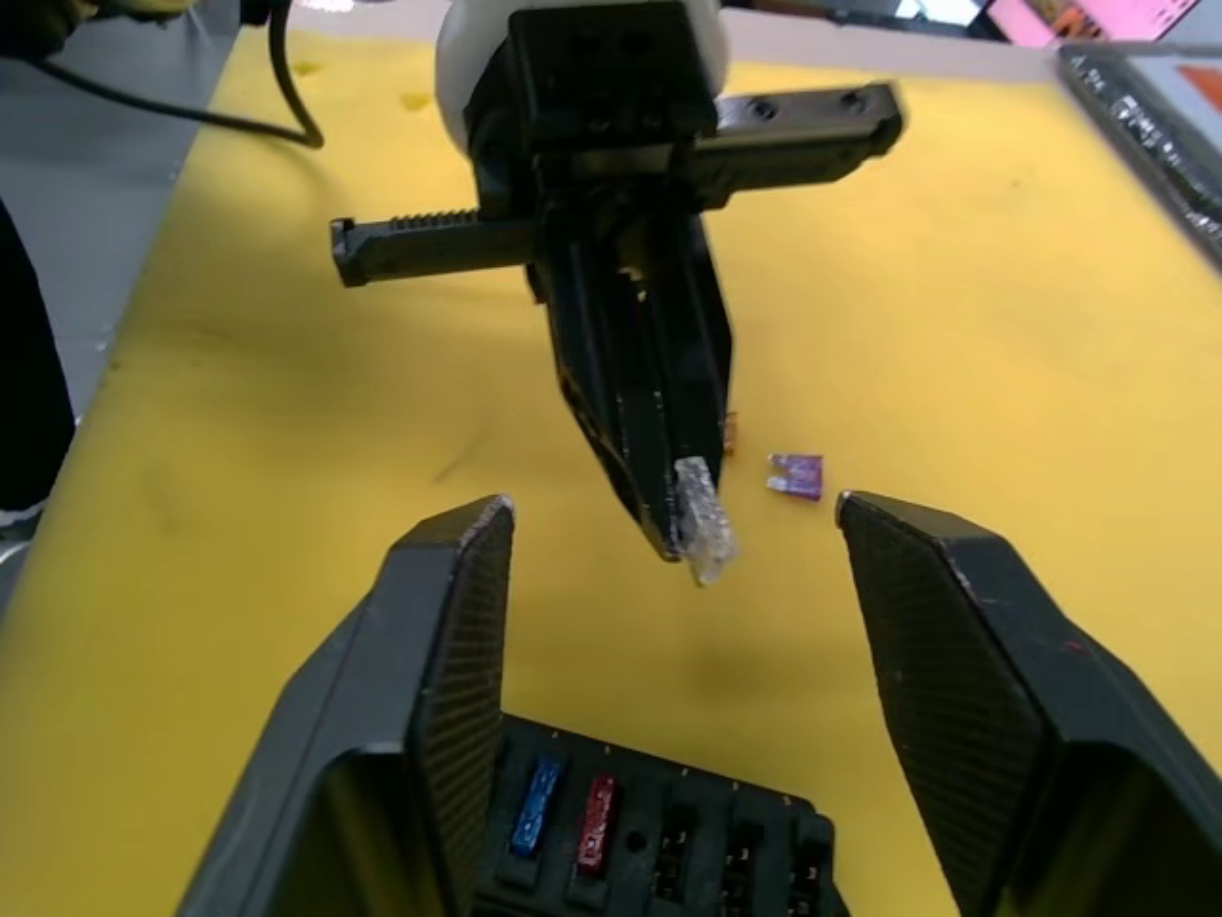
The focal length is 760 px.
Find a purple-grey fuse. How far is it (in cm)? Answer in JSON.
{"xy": [799, 472], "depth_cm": 26.2}
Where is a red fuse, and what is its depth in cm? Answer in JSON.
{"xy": [594, 820], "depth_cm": 16.0}
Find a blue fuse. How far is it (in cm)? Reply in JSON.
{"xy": [537, 809], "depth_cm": 16.0}
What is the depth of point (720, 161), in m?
0.164
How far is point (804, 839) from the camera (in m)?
0.164
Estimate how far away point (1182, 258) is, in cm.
40.8
